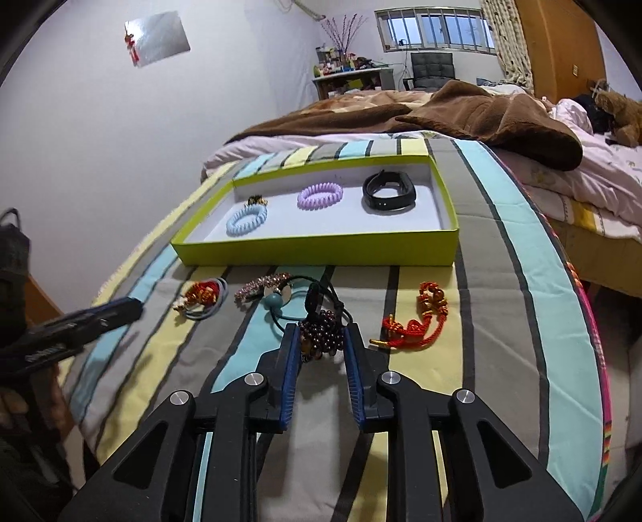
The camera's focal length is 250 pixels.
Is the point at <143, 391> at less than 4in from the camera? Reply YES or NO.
NO

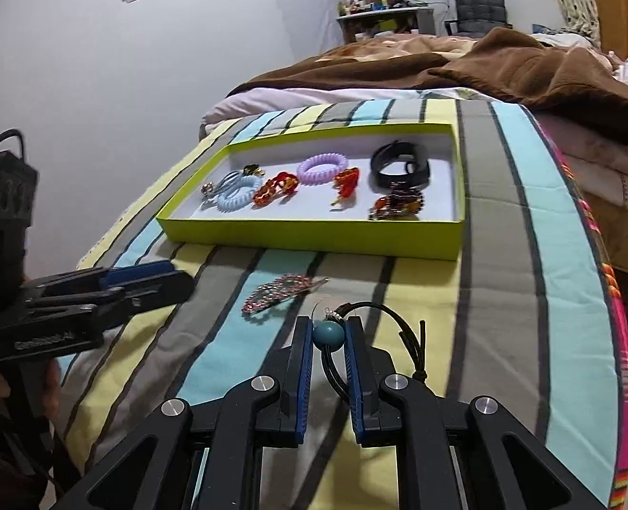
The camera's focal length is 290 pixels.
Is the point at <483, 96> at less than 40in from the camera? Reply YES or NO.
YES

